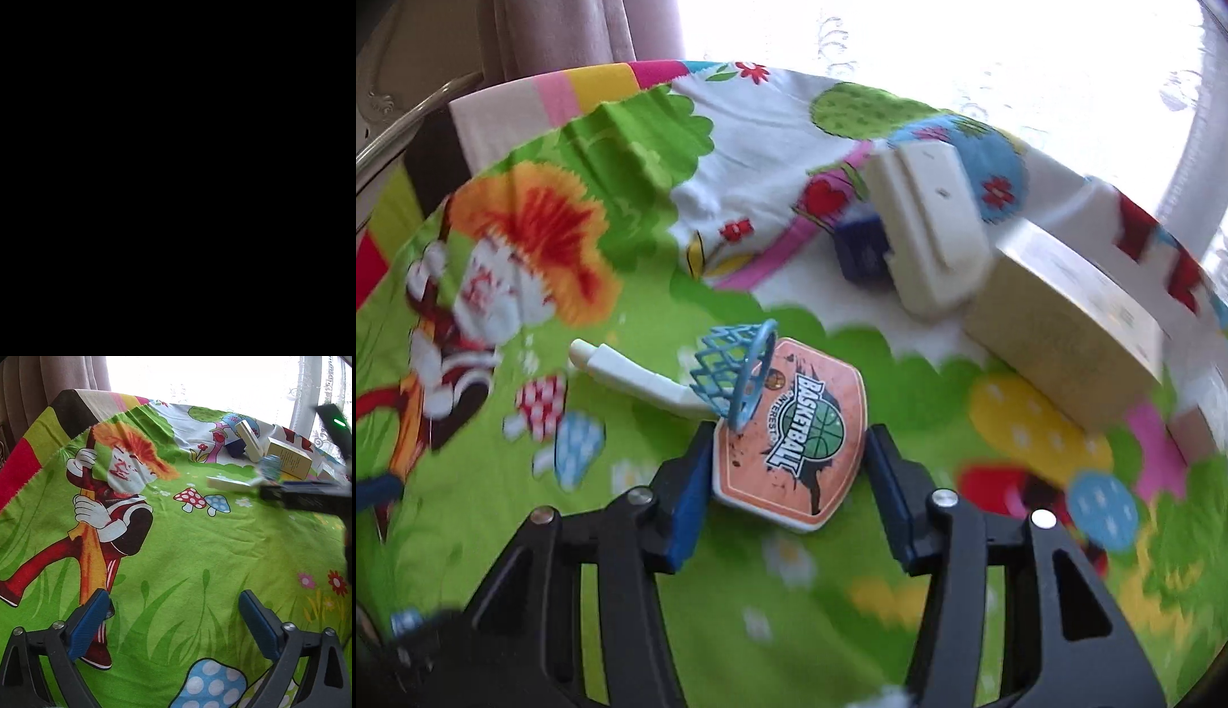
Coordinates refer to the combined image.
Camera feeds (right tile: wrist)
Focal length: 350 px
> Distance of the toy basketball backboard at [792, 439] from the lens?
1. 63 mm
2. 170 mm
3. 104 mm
3
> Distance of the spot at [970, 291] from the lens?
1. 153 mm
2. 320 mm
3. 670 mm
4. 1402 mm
1
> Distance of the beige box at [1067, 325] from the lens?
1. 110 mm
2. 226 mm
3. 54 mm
1
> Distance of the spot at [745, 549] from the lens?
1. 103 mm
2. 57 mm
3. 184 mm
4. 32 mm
1
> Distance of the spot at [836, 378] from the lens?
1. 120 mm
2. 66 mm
1
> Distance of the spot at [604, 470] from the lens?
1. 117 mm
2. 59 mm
1
